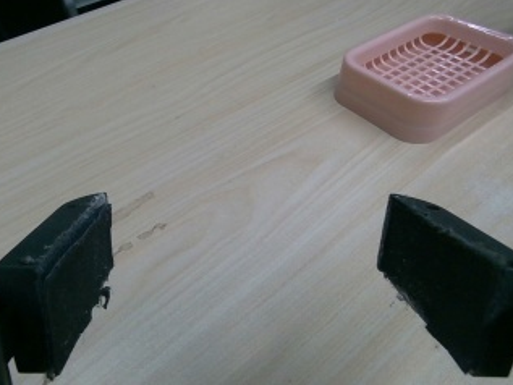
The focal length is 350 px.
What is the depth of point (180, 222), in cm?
21.4
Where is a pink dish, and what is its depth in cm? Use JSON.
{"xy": [426, 73], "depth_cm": 26.5}
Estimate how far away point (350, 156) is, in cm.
24.0
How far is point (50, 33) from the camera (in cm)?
39.1
